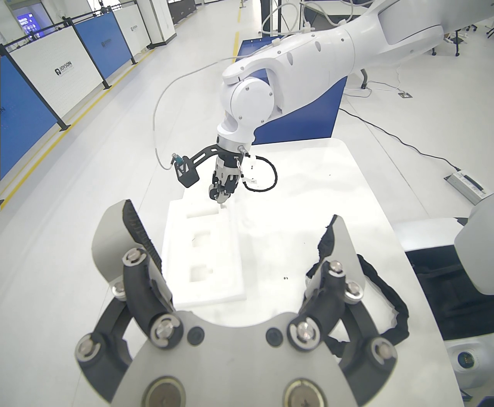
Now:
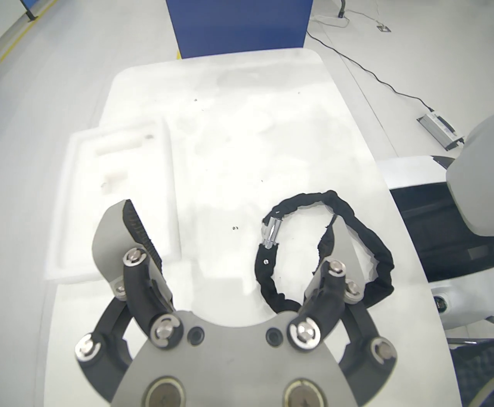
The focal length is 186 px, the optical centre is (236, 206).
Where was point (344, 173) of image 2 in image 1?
[368, 240]
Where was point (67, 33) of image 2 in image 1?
[136, 103]
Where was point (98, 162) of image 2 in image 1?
[188, 223]
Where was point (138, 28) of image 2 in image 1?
[193, 103]
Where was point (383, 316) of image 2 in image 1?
[402, 356]
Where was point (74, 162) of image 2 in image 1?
[172, 221]
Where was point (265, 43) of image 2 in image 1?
[302, 134]
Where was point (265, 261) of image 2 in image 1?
hidden
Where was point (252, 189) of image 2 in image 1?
[297, 249]
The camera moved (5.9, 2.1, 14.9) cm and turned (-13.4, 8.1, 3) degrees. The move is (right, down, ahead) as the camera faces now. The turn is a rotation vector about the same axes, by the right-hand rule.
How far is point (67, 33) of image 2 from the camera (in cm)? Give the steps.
Same point in image 1: (136, 103)
Lens distortion: too large to triangulate
Estimated depth ≈ 191.7 cm
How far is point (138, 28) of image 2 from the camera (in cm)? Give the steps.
Same point in image 1: (193, 103)
Lens distortion: too large to triangulate
Estimated depth ≈ 179.8 cm
